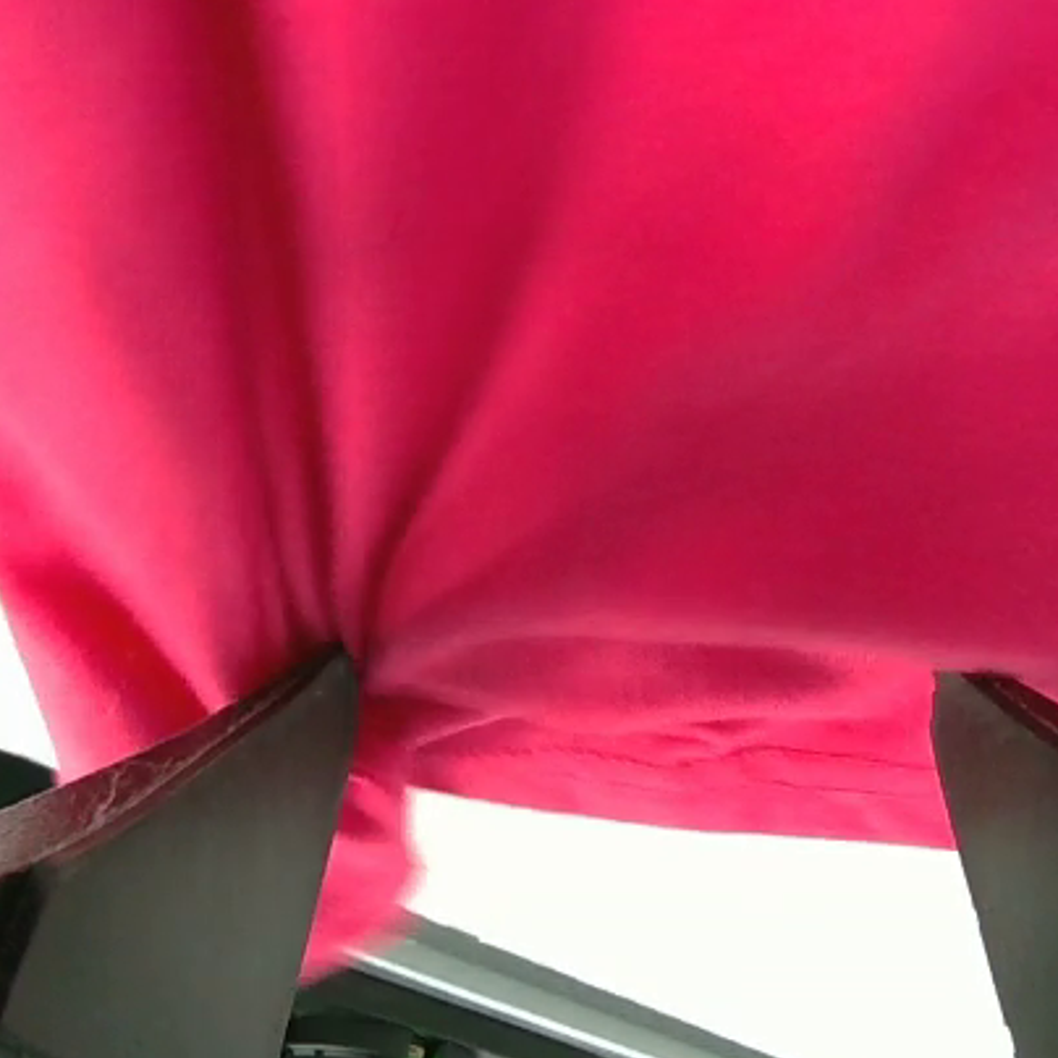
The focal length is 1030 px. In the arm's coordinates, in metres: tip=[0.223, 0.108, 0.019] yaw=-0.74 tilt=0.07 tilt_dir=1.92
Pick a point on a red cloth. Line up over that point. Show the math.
Red cloth: pixel (676, 328)
Going straight down, the gripper lands at: (639, 681)
Offset right in the picture: about 0.005 m
Offset up in the picture: about 0.059 m
Picture right, in the arm's axes = (cos(yaw), sin(yaw)) = (cos(-0.74), sin(-0.74)) = (0.738, -0.674)
Picture up, in the arm's axes = (-sin(yaw), cos(yaw)) = (0.674, 0.738)
Move = offset right * picture right + offset up * picture up = 0.005 * (0.738, -0.674) + 0.059 * (0.674, 0.738) = (0.043, 0.040) m
Target = tip + move = (0.223, 0.108) + (0.043, 0.040) = (0.266, 0.148) m
Length of the move = sqrt(0.043^2 + 0.040^2) = 0.059 m
Lined up before moving (within 0.02 m)? 0.059 >= 0.02, so no
